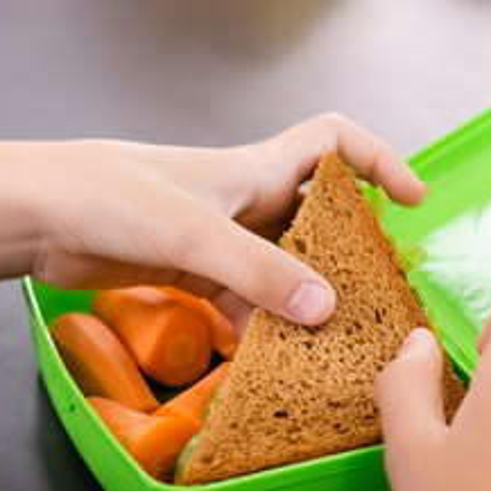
What distance is the carrot stick located at (x=159, y=333) from the camera at?
577mm or so.
Is pixel (x=5, y=369) further back in the scene than pixel (x=424, y=401)?
yes
For the log: distance between pixel (x=347, y=383) and the carrot stick located at (x=159, y=333)?
About 69mm, straight-line.
How far away from the viewer does pixel (x=358, y=93) sit?
I'd estimate 762mm.
What's the camera depth reading for pixel (x=347, y=383)?
Pixel (x=347, y=383) sits about 546mm away.
What's the spatial distance between pixel (x=358, y=93) and pixel (x=424, y=401)?
265mm
